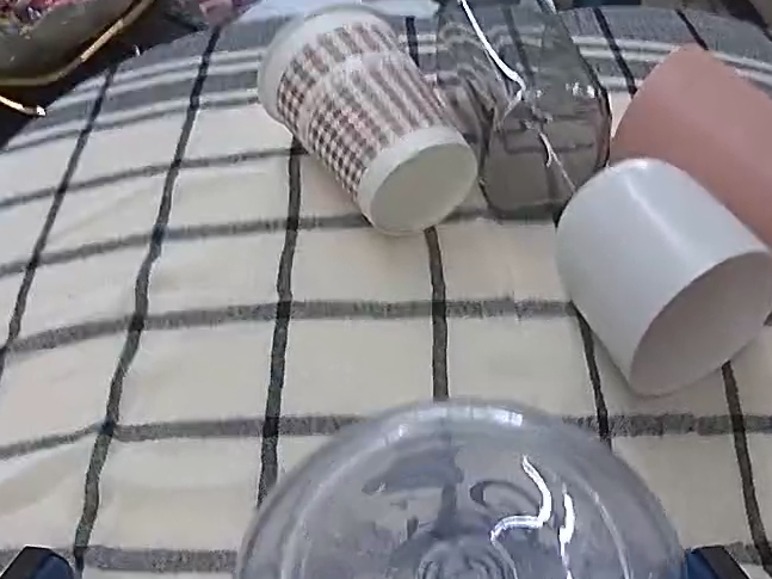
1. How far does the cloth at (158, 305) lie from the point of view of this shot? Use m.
0.291 meters.
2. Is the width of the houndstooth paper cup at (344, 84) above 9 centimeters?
No.
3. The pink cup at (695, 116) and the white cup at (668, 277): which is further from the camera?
The pink cup.
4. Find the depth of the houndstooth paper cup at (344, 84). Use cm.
28.6 centimeters.
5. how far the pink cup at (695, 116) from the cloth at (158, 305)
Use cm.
22.7 centimeters.
